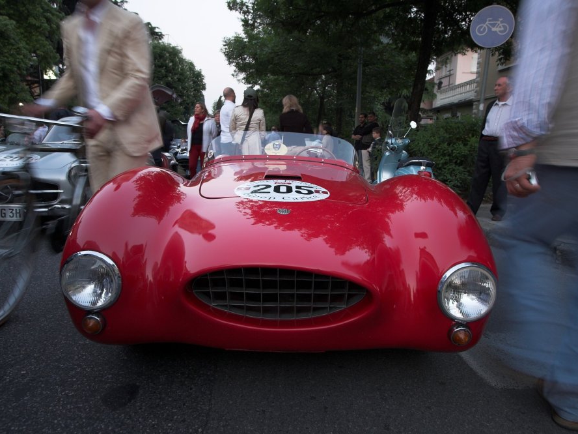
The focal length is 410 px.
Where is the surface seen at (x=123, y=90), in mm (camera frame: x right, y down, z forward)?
(-865, -660, 2147)

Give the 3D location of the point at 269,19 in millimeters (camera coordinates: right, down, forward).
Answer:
(-474, -4835, 10111)

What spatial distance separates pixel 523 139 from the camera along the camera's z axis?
1404mm

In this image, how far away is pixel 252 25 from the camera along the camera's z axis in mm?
12211

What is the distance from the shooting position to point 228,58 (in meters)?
19.1

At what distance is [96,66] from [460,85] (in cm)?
2801

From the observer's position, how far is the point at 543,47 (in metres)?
1.29

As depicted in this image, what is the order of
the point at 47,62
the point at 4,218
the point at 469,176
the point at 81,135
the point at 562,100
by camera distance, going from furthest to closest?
the point at 47,62 → the point at 469,176 → the point at 81,135 → the point at 4,218 → the point at 562,100

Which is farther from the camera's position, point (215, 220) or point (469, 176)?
point (469, 176)

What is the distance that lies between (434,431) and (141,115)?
210 cm

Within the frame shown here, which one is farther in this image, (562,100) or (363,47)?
(363,47)

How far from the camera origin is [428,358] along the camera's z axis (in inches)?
82.2

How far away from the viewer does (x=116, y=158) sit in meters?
2.41

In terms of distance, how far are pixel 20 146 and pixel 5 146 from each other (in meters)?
2.83

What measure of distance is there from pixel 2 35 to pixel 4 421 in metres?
22.7

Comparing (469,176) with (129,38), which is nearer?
(129,38)

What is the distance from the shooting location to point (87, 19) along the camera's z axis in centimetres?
218

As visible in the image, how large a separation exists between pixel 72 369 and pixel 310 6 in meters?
8.62

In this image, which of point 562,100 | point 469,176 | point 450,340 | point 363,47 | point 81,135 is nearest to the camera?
point 562,100

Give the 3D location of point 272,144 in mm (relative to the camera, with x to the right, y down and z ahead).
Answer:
(-134, -577, 3303)

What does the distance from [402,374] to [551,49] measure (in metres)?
1.44

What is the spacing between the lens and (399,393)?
1793mm

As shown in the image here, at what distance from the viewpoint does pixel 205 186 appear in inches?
90.1
